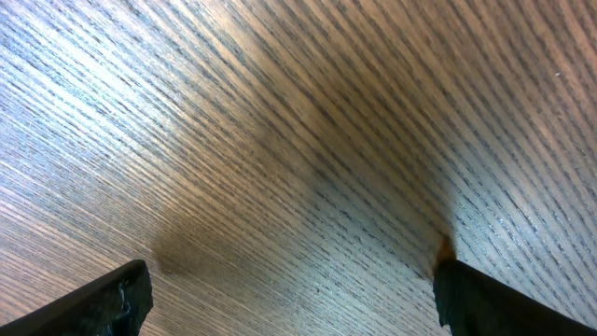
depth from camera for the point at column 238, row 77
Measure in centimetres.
approx. 7.3 centimeters
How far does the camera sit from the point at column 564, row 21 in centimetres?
approx. 6.5 centimeters
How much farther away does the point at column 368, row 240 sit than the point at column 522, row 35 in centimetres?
approx. 2.8 centimeters
